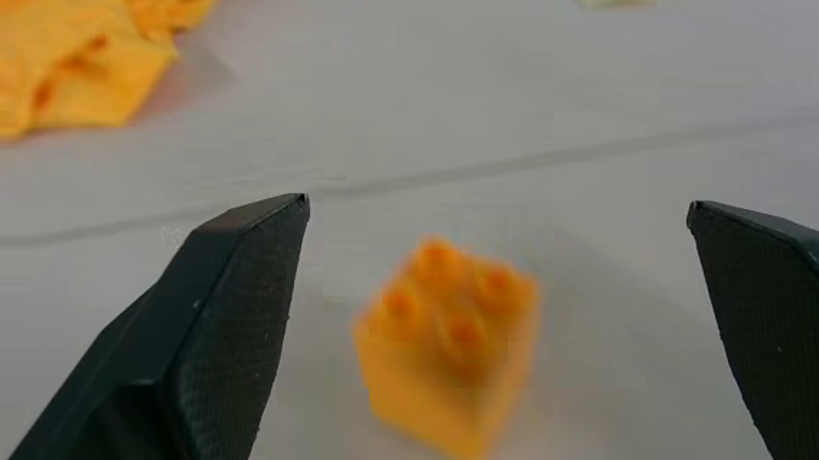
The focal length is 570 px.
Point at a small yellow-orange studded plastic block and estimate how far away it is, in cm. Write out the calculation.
Position in the image: (447, 335)
Endpoints: (402, 429), (485, 260)
Span in the image = √((485 - 402)² + (429 - 260)²) = 188 px
Actual span ≈ 4.7 cm
Depth = focal length × actual span / span in the image = 570 × 4.7 / 188 = 14.2 cm
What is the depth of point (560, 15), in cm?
35.5
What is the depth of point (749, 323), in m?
0.08
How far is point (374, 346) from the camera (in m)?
0.14
